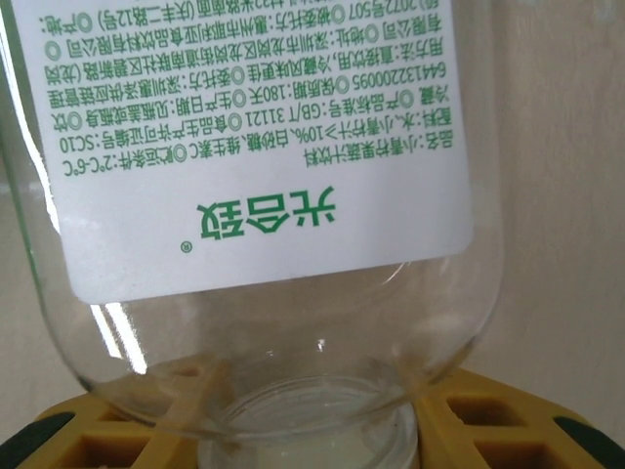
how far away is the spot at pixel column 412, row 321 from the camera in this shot 9.5cm
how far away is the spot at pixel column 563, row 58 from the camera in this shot 8.6cm
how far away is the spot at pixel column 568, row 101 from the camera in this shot 8.7cm
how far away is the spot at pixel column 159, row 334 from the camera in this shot 9.4cm
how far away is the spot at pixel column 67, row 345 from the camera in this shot 9.5cm
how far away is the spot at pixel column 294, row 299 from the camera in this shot 9.3cm
